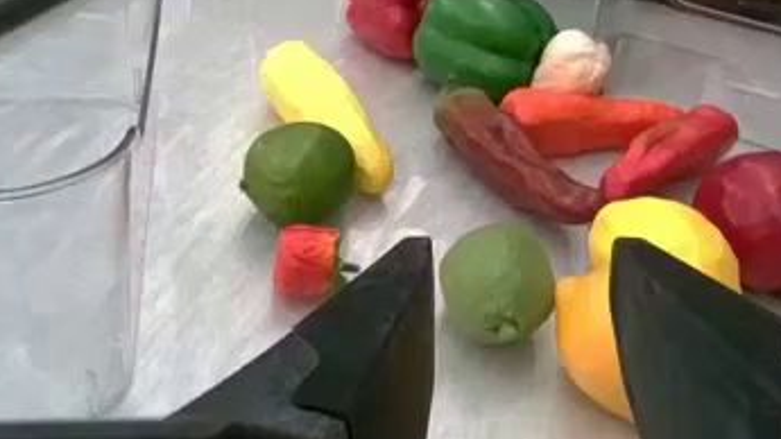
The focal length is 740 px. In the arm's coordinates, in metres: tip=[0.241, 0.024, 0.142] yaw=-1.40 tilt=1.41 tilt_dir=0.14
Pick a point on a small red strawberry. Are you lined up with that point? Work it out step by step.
Small red strawberry: at (309, 268)
Where the gripper would land if it went straight down: below the image
Error right in the image ≈ -0.050 m
Error up in the image ≈ 0.153 m
Image right, in the arm's axes = (cos(yaw), sin(yaw)) = (cos(-1.40), sin(-1.40)) = (0.170, -0.985)
Image up, in the arm's axes = (-sin(yaw), cos(yaw)) = (0.985, 0.170)
Move = error right × image right + error up × image up = -0.050 × (0.170, -0.985) + 0.153 × (0.985, 0.170) = (0.142, 0.075) m
Target = tip + move = (0.241, 0.024) + (0.142, 0.075) = (0.383, 0.099) m
Length of the move = √(0.142² + 0.075²) = 0.161 m
Lined up (within 0.02 m)? 0.161 ≥ 0.02, so no
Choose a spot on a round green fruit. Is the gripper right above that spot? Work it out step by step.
Round green fruit: at (496, 272)
Where the gripper would land if it went straight down: below the image
Error right in the image ≈ 0.026 m
Error up in the image ≈ 0.146 m
Image right, in the arm's axes = (cos(yaw), sin(yaw)) = (cos(-1.40), sin(-1.40)) = (0.170, -0.985)
Image up, in the arm's axes = (-sin(yaw), cos(yaw)) = (0.985, 0.170)
Move = error right × image right + error up × image up = 0.026 × (0.170, -0.985) + 0.146 × (0.985, 0.170) = (0.148, -0.001) m
Target = tip + move = (0.241, 0.024) + (0.148, -0.001) = (0.389, 0.023) m
Length of the move = √(0.148² + (-0.001)²) = 0.148 m
Lined up (within 0.02 m)? 0.148 ≥ 0.02, so no
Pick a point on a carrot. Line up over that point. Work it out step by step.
Carrot: at (576, 125)
Where the gripper would land if it went straight down: below the image
Error right in the image ≈ 0.082 m
Error up in the image ≈ 0.300 m
Image right, in the arm's axes = (cos(yaw), sin(yaw)) = (cos(-1.40), sin(-1.40)) = (0.170, -0.985)
Image up, in the arm's axes = (-sin(yaw), cos(yaw)) = (0.985, 0.170)
Move = error right × image right + error up × image up = 0.082 × (0.170, -0.985) + 0.300 × (0.985, 0.170) = (0.309, -0.030) m
Target = tip + move = (0.241, 0.024) + (0.309, -0.030) = (0.550, -0.006) m
Length of the move = √(0.309² + (-0.030)²) = 0.310 m
Lined up already (within 0.02 m)? 0.310 ≥ 0.02, so no
